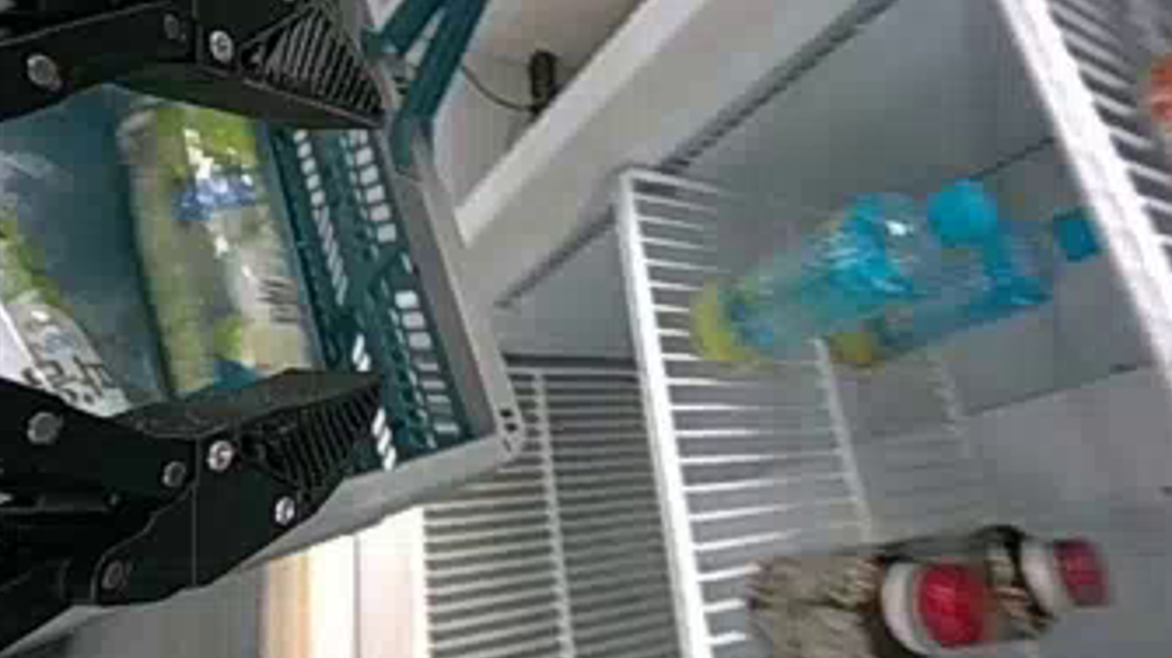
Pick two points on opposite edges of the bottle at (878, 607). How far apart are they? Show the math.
Physical span ≈ 13.1 cm
Edges: (750, 607), (988, 607)
Span in pixels = 988 - 750 = 238 px
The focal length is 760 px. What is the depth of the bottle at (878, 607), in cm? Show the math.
Distance from the camera = focal length × physical span / span in pixels = 760 × 13.1 / 238 = 41.8 cm
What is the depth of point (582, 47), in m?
1.598
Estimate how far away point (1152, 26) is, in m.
0.433
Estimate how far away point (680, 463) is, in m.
0.480
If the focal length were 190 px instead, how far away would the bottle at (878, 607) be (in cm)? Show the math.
Distance from the camera = focal length × physical span / span in pixels = 190 × 13.1 / 238 = 10.5 cm
